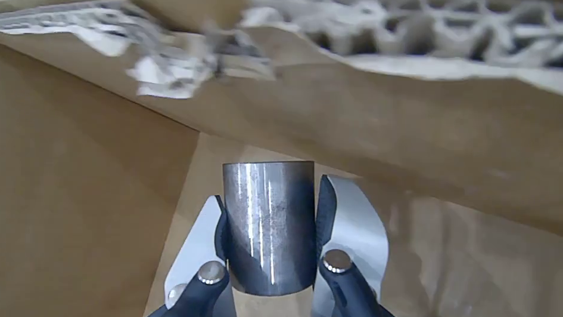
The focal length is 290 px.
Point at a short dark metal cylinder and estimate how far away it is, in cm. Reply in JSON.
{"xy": [269, 197], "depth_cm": 10.2}
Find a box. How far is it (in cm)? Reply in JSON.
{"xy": [75, 125], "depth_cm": 16.3}
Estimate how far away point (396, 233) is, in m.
0.172
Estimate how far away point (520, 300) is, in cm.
14.4
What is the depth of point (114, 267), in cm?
22.0
